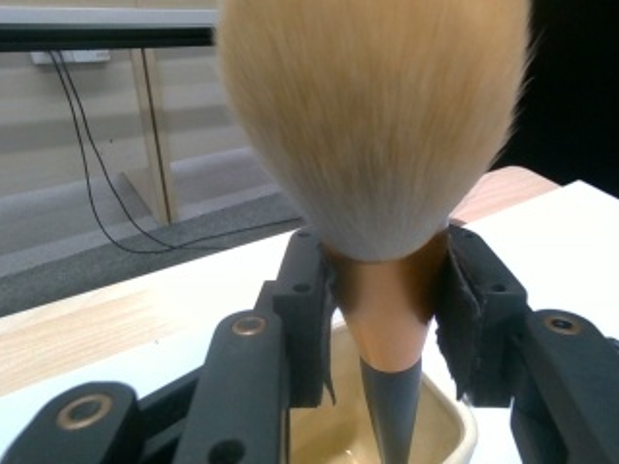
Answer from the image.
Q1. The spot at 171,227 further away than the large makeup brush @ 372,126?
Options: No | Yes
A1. Yes

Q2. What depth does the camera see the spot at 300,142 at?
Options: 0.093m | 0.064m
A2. 0.064m

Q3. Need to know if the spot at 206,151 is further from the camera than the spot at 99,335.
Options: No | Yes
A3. Yes

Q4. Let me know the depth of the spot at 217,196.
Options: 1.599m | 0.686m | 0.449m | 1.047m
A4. 1.599m

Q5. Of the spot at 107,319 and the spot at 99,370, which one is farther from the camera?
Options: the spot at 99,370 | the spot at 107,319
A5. the spot at 107,319

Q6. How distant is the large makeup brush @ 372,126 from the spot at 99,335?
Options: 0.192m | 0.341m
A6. 0.341m

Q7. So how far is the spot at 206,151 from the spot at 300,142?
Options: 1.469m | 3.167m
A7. 1.469m

